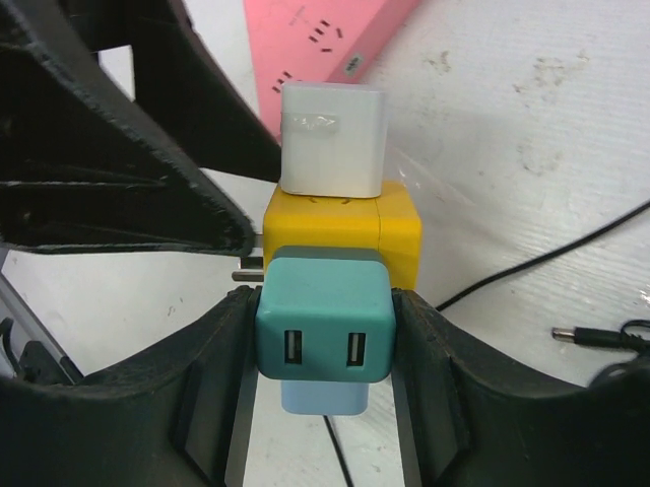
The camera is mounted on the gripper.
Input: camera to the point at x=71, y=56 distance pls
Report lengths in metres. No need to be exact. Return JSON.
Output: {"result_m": 0.12}
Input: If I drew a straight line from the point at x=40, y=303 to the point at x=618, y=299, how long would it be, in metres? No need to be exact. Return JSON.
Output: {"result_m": 0.57}
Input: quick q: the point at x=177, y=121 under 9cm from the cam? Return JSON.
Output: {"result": false}
